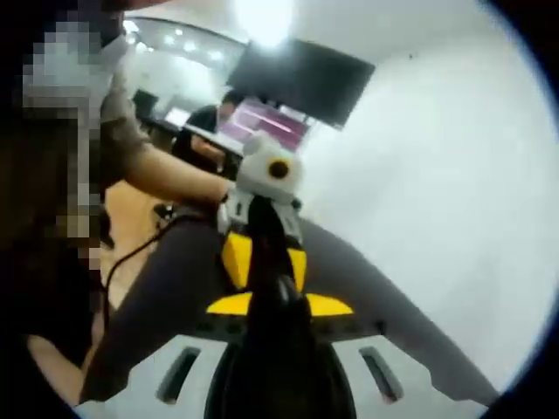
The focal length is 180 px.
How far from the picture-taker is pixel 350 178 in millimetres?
1055

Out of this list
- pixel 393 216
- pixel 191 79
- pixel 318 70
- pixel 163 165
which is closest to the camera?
pixel 163 165

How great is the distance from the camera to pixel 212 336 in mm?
59

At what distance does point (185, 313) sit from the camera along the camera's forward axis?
0.329ft

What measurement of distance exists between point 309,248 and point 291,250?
242mm

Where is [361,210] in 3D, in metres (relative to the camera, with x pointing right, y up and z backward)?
(0.412, -0.002, -0.885)

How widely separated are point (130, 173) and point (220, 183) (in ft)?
0.57

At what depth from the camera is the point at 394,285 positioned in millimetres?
514

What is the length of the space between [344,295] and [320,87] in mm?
714

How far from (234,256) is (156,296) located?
7.2 cm

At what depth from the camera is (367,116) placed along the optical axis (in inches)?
43.92

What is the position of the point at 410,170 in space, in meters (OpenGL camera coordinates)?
(0.590, 0.182, -0.679)

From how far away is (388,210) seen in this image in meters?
0.73

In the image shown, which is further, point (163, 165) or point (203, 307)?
point (163, 165)

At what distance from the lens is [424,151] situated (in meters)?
0.62

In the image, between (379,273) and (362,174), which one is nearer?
(379,273)

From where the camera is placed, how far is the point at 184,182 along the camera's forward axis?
27.0 centimetres

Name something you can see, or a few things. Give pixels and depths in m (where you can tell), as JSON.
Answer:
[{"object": "cable", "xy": [141, 248]}, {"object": "dark monitor", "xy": [301, 78], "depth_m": 0.622}]
